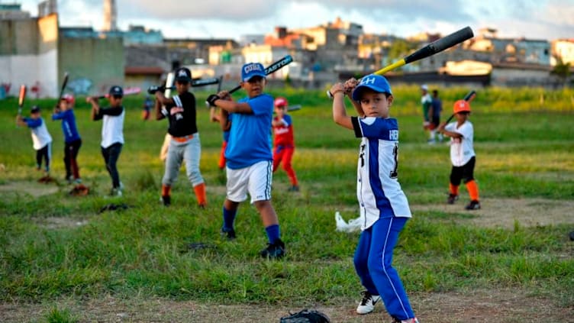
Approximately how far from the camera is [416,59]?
272 inches

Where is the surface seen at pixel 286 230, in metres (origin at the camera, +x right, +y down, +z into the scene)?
(0.00, 0.80, 9.90)

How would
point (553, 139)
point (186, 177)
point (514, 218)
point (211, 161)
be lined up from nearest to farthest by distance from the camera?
point (514, 218)
point (186, 177)
point (211, 161)
point (553, 139)

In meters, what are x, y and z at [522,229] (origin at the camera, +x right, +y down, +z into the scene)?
(2.74, 0.79, 10.06)

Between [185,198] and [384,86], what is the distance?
7.28 meters

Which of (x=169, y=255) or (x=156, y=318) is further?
(x=169, y=255)

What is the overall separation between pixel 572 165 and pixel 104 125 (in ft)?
33.8

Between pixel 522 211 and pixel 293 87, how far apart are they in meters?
55.8

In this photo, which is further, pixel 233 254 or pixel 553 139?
pixel 553 139

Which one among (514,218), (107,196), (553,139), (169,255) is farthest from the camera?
(553,139)

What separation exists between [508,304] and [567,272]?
3.81 ft

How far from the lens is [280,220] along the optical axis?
10.5 m

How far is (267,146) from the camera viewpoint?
9.37 m

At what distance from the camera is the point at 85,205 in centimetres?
1258

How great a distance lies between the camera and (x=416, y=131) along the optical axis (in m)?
31.5

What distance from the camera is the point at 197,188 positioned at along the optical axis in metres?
11.9

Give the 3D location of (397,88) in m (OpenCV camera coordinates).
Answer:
(6.97, -4.63, 54.59)

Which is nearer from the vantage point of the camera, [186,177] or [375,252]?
[375,252]

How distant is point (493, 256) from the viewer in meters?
8.56

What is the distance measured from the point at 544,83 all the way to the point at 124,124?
36.7 metres

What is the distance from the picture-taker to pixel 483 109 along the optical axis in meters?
44.8

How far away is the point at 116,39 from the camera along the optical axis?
59594mm

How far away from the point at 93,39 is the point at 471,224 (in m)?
51.3
